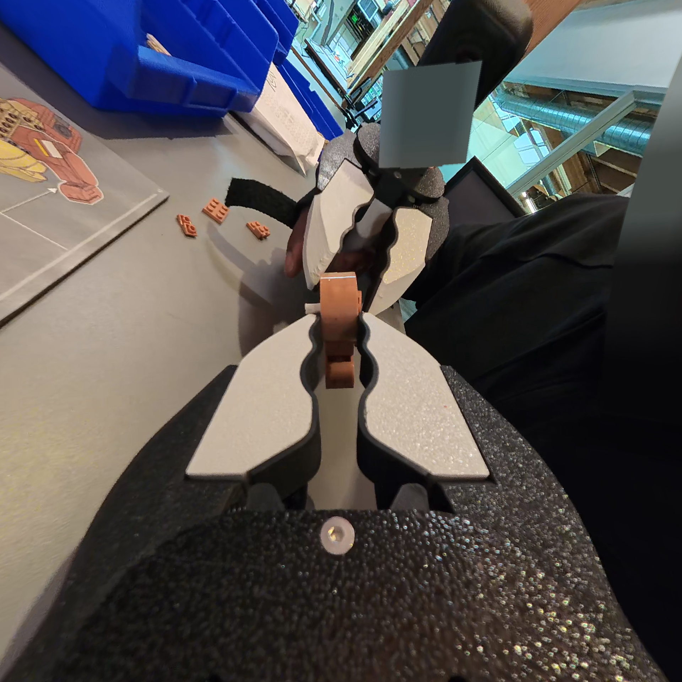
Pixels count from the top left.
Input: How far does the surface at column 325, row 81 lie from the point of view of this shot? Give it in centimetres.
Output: 357.9
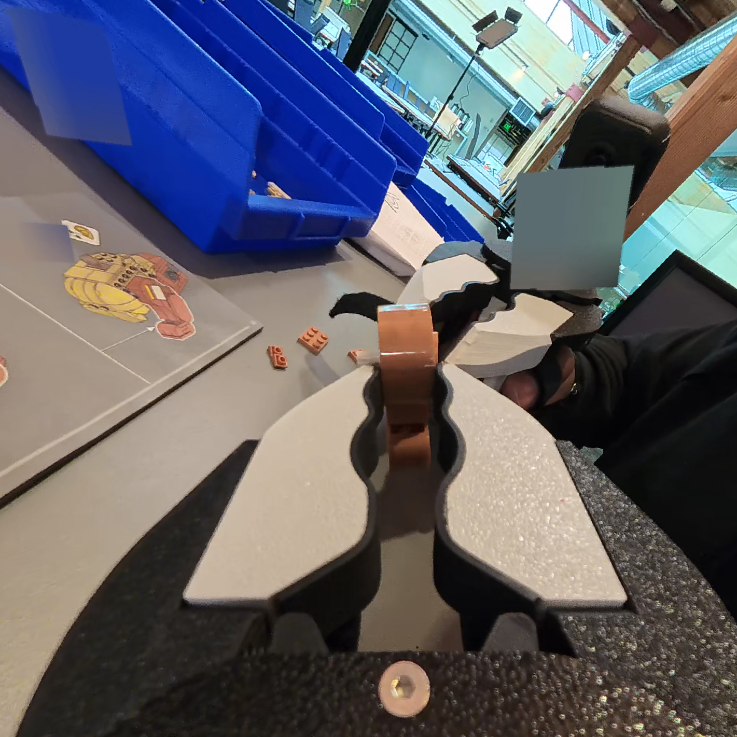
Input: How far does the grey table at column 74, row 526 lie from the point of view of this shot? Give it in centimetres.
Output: 14.2
